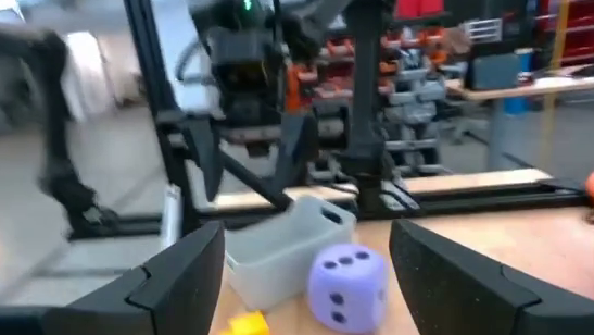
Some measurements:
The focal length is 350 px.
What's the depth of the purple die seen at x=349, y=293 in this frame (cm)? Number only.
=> 39.4
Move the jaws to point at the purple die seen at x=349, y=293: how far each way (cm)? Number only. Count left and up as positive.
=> [-7.6, -20.8]
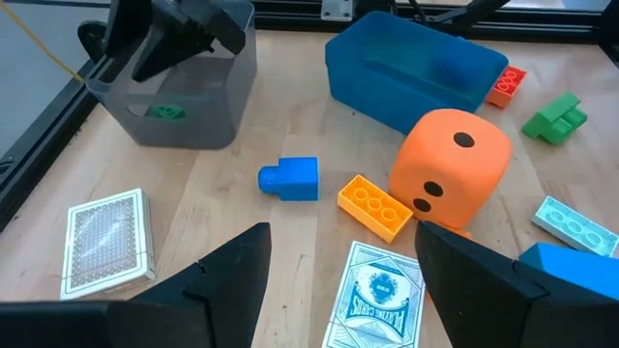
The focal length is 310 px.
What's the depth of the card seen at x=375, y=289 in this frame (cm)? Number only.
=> 24.8
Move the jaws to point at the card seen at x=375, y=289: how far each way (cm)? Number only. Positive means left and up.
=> [-4.0, -11.3]
